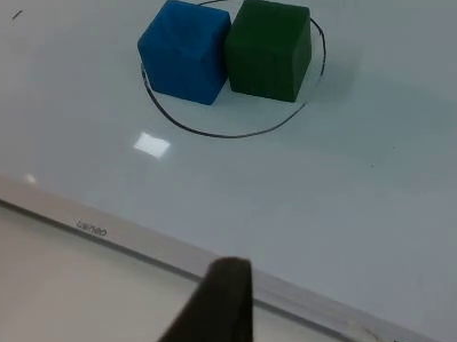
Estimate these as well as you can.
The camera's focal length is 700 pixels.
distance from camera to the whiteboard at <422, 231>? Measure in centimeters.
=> It's 42.7 centimeters away.
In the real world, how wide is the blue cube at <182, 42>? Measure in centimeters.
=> 5.9 centimeters, roughly.
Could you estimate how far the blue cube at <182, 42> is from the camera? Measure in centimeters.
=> Estimated at 47.3 centimeters.
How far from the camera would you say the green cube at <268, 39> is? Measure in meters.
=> Estimated at 0.468 meters.
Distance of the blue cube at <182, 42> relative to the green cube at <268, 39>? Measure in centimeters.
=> Best guess: 5.9 centimeters.
